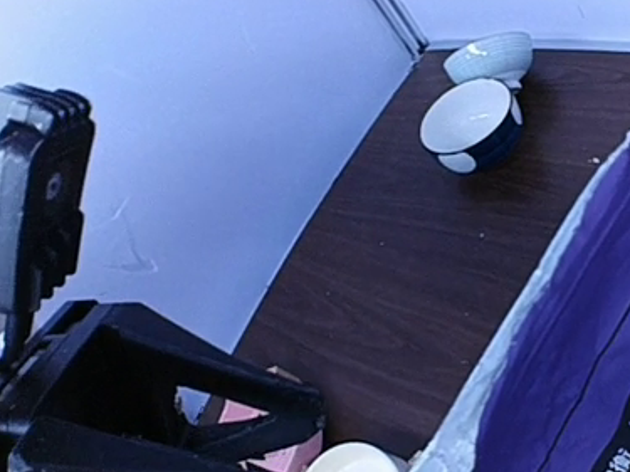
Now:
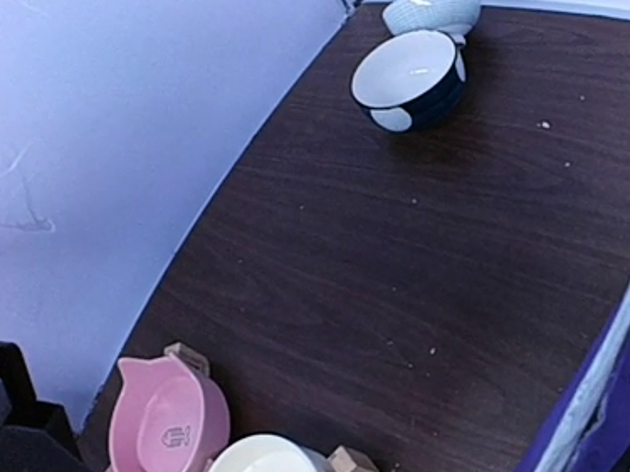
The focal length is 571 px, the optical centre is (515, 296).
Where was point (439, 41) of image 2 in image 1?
[495, 88]
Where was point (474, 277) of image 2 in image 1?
hidden
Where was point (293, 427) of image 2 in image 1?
[378, 437]
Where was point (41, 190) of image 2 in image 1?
[143, 234]
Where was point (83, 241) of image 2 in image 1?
[182, 278]
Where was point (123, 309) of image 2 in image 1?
[220, 338]
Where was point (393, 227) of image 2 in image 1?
[464, 259]
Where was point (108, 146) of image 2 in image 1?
[202, 194]
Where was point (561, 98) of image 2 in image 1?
[609, 134]
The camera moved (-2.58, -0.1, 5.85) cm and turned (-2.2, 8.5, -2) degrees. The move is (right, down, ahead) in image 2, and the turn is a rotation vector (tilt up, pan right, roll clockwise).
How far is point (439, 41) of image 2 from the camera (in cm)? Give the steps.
Match in image 1: (495, 88)
Lens distortion: too large to triangulate
Estimated depth: about 52.4 cm
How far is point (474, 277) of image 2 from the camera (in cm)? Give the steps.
Match in image 1: hidden, so can't triangulate
Estimated depth: about 46.7 cm
